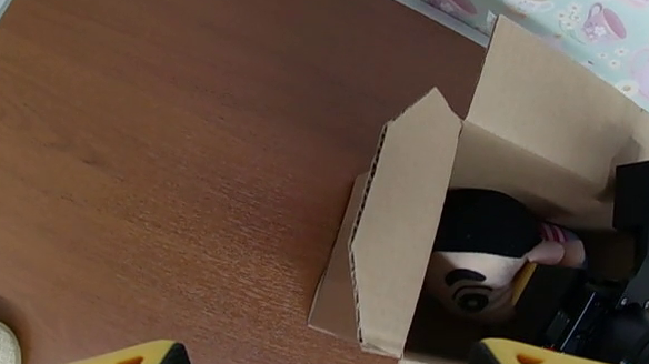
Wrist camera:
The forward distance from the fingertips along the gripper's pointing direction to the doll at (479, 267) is 164 mm.
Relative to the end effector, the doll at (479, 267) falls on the right.
